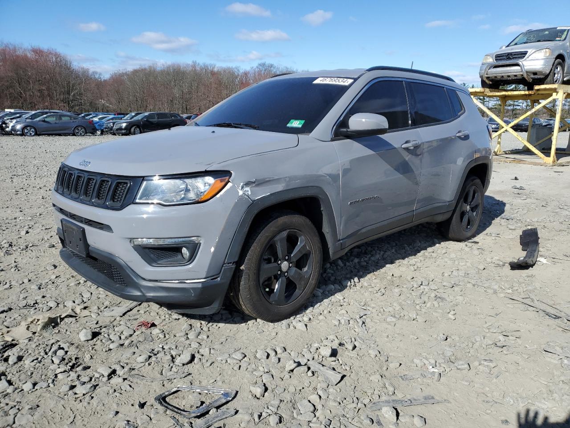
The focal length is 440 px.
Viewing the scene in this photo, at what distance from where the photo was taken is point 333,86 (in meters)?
3.72

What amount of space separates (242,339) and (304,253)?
2.49 feet

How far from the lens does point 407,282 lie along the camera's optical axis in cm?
408

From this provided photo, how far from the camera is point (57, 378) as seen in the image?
2.57m

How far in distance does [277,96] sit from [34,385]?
2819 mm

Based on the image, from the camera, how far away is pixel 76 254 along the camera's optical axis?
10.4 ft

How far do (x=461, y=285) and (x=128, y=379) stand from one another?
2.94 meters

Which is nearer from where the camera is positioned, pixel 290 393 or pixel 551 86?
pixel 290 393

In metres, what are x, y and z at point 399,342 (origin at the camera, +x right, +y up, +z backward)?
(0.80, -0.89, -3.06)

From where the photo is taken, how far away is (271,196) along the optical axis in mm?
2895

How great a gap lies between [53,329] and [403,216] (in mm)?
3024

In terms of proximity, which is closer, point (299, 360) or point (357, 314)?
point (299, 360)

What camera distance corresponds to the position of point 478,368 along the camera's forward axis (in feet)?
9.04

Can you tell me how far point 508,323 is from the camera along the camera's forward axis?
332cm

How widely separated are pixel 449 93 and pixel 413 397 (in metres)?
3.57

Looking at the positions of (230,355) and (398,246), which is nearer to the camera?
(230,355)

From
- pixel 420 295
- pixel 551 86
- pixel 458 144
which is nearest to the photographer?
pixel 420 295

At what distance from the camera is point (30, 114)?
2777 cm

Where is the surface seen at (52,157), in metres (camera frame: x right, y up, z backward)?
(-7.11, 1.72, -13.42)

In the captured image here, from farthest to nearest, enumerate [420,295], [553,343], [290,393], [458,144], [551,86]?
1. [551,86]
2. [458,144]
3. [420,295]
4. [553,343]
5. [290,393]

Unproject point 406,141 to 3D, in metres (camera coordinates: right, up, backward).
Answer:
(1.10, 0.66, -3.98)

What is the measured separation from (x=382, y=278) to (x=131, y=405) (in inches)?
99.7

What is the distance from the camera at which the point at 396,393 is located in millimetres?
2518
